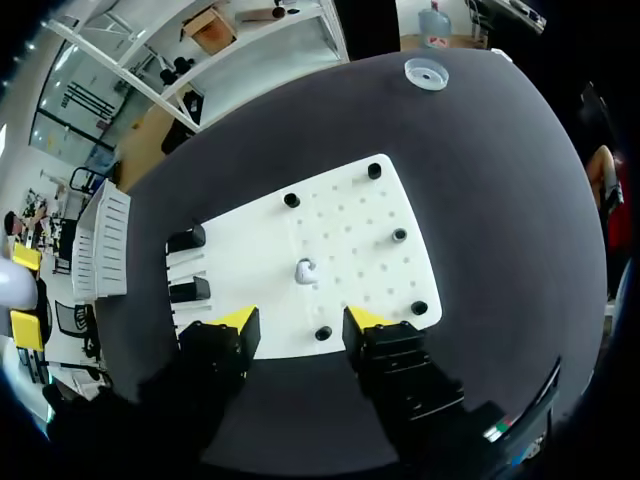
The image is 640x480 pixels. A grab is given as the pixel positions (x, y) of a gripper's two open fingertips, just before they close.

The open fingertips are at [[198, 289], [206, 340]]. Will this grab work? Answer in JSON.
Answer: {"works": false, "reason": "finger_hits_object"}

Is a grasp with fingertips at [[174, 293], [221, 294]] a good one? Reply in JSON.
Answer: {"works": true}

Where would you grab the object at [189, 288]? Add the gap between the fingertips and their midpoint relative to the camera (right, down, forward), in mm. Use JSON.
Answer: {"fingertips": [[192, 274], [198, 310]], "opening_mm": 43, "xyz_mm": [-128, 67, 211]}

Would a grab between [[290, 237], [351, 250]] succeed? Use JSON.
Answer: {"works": false, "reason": "misses"}

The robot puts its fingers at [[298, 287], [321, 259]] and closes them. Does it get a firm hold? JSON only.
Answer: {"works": false, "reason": "blocked"}

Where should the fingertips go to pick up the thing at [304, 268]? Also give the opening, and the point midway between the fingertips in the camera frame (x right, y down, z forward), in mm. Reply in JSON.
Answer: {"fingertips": [[282, 266], [342, 284]], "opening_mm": 55, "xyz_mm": [3, 35, 176]}

